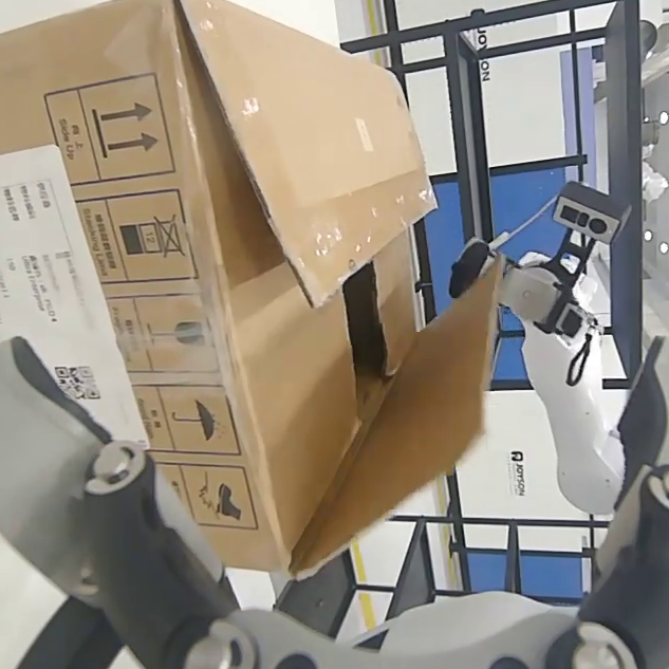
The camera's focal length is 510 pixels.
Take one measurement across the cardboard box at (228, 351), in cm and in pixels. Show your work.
Actual span ≈ 23.3 cm
Opposite edges: (112, 2), (301, 571)
Span in pixels = √((301 - 112)² + (571 - 2)²) = 600 px
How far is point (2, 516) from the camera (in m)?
0.074
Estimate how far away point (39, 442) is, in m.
0.077
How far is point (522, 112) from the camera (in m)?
2.846
